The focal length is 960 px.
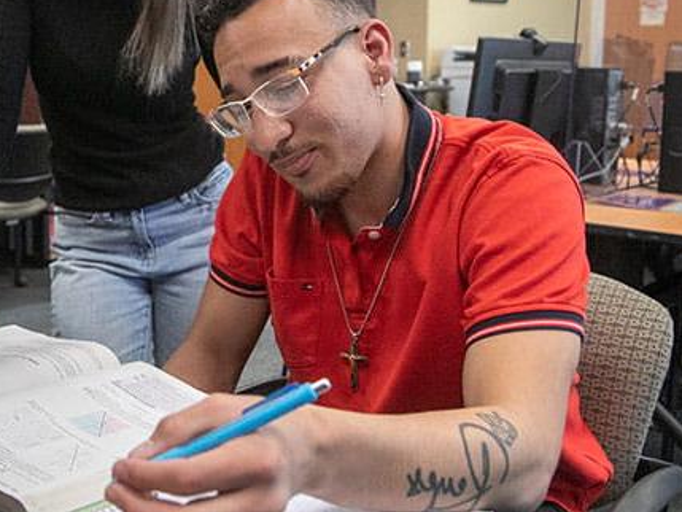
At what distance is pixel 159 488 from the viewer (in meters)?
0.60

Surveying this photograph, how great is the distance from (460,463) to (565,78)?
2.44m

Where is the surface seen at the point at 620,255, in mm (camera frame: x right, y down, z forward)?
(776, -9, 2877)

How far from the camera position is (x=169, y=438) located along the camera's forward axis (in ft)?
2.12

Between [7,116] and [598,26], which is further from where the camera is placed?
[598,26]

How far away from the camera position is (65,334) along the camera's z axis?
1578 millimetres

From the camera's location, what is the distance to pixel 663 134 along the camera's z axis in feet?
10.7

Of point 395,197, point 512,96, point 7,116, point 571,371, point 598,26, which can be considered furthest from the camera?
point 598,26

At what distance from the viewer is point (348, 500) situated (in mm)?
750

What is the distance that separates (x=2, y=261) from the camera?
16.6ft

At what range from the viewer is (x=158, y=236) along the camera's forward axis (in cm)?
160

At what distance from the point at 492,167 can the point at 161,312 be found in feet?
2.42

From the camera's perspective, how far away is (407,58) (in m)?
7.21

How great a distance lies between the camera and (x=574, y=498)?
1132 millimetres

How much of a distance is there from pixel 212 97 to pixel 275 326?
291 centimetres

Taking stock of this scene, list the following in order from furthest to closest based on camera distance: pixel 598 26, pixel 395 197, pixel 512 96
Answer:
pixel 598 26
pixel 512 96
pixel 395 197

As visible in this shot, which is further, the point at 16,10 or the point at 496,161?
the point at 16,10

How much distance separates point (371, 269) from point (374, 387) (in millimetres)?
138

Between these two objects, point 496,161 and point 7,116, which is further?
point 7,116

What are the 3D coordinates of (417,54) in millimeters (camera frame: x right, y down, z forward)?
(560, -1497, 7232)

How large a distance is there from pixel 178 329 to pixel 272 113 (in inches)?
26.1

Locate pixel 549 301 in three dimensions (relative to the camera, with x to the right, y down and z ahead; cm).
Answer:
(19, 4, 97)

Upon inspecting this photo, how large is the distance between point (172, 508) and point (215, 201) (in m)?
1.12
